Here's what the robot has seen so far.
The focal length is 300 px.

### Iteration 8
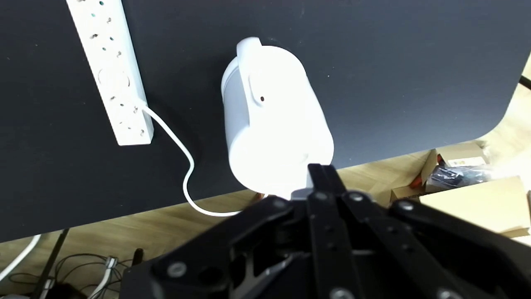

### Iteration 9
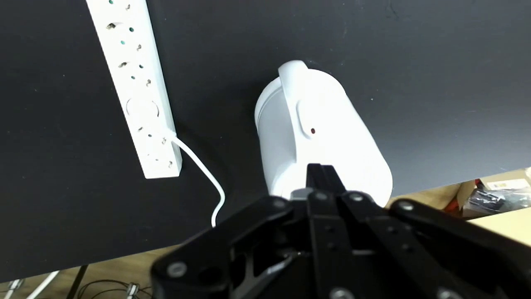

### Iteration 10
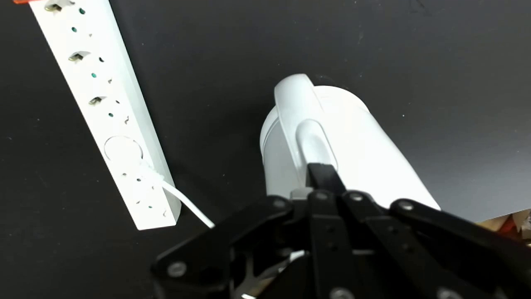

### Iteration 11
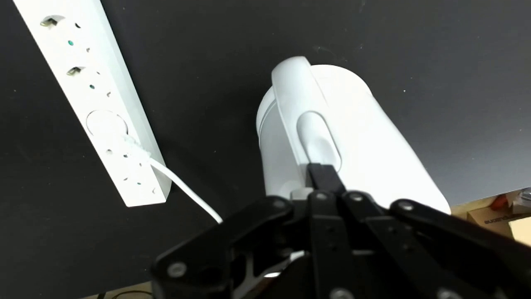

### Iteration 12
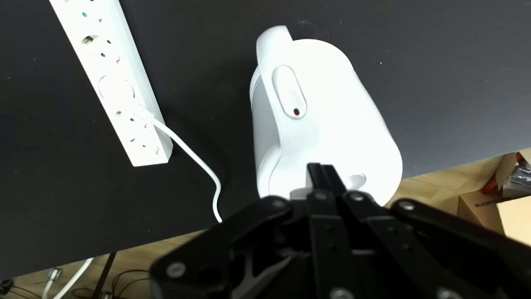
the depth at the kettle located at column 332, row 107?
Roughly 22.3 cm from the viewpoint.
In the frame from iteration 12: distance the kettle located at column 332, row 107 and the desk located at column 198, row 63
Somewhere around 20.8 cm.
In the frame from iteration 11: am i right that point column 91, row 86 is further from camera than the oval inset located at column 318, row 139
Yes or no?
yes
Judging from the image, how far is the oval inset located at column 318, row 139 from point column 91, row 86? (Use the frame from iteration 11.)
Straight line: 22.5 cm.
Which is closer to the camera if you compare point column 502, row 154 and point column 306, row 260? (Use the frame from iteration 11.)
Point column 306, row 260, it seems.
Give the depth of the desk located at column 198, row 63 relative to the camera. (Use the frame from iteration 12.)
It's 36.7 cm away.
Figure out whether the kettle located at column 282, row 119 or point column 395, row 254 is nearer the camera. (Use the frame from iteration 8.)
Point column 395, row 254 is in front.
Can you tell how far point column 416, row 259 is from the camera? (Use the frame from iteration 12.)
Roughly 8.4 cm from the viewpoint.
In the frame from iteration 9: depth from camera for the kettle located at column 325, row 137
It's 26.8 cm away.
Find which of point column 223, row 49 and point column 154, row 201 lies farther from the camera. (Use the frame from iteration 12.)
Farther: point column 154, row 201
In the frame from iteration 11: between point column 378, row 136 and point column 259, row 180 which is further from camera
Point column 259, row 180 lies farther out.
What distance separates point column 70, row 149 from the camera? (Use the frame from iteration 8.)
Roughly 51.2 cm.
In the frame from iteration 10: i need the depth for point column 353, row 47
It's 31.3 cm away.
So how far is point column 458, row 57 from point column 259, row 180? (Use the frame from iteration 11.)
Roughly 26.4 cm.
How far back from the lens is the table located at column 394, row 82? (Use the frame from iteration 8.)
Looks like 51.3 cm.
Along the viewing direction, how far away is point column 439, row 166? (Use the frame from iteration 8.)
About 154.1 cm from the camera.
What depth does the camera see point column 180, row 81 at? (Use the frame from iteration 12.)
That's 38.0 cm.
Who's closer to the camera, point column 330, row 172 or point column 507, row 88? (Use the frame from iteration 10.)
The nearer one is point column 330, row 172.
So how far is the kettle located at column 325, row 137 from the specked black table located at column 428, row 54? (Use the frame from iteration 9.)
Estimated: 24.8 cm.
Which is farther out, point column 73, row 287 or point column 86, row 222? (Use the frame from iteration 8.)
Point column 73, row 287 is the farther one.
